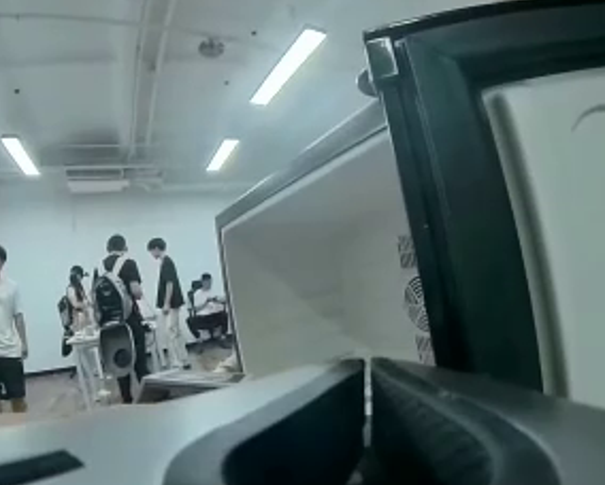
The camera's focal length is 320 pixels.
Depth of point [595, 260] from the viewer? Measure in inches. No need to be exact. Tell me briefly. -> The z-distance from the camera to point [595, 260] is 3 in.
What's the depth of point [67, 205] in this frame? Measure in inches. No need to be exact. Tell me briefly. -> From where the picture was taken, point [67, 205] is about 173 in away.
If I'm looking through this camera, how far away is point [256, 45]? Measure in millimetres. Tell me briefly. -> In this image, the depth of point [256, 45] is roughly 3108 mm.
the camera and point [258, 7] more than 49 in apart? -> Yep.
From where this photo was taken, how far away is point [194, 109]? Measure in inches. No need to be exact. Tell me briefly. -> Looking through the camera, point [194, 109] is about 158 in away.
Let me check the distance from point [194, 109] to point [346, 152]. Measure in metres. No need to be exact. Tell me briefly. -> Point [346, 152] lies at a distance from point [194, 109] of about 4.42 m.
